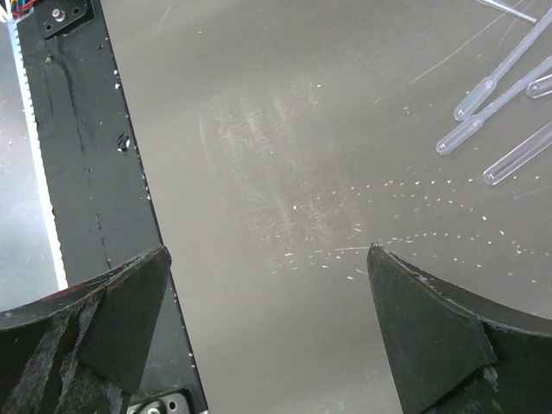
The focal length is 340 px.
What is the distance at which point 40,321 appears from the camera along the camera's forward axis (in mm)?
72

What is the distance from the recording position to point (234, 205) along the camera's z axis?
315 mm

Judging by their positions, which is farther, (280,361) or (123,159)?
(123,159)

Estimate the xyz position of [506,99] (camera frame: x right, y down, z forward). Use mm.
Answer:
(180, -84, 264)

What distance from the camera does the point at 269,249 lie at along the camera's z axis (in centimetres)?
30.1

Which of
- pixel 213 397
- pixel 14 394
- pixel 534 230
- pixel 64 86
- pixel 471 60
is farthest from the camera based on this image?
pixel 64 86

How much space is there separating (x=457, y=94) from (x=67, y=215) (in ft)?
1.283

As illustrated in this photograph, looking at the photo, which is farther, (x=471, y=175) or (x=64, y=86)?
(x=64, y=86)

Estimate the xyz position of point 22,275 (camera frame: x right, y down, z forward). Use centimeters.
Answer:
(-27.5, 7.4, 36.4)

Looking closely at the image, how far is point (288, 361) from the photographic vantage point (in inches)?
11.21

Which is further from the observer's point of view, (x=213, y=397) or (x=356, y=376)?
(x=213, y=397)

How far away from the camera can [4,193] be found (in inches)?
15.18

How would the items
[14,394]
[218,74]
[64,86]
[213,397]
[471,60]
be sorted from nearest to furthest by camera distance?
1. [14,394]
2. [471,60]
3. [213,397]
4. [218,74]
5. [64,86]

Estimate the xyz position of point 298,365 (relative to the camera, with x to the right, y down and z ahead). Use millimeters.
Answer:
(19, 132, 282)

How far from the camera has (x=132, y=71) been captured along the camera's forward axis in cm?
36.6

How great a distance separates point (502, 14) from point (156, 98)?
32.0 centimetres

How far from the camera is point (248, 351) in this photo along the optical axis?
29.5 cm

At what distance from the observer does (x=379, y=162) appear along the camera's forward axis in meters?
0.285

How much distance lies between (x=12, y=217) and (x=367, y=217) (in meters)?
0.383

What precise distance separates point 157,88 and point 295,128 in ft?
0.517

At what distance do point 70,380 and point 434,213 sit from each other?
0.260 m

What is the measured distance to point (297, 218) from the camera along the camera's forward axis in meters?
0.298

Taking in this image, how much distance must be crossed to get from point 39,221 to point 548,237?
473mm
